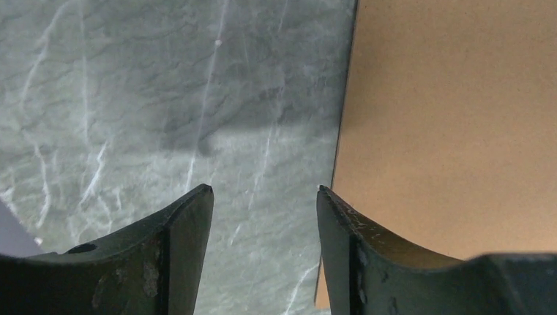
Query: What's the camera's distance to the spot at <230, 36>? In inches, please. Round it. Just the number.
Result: 5
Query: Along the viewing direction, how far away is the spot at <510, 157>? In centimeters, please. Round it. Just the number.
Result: 20
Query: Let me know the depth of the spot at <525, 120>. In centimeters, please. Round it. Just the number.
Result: 19
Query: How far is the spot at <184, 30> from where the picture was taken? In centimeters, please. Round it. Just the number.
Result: 13
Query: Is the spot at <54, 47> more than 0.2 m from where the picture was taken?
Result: Nope
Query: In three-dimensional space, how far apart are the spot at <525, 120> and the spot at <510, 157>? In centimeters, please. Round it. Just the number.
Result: 3
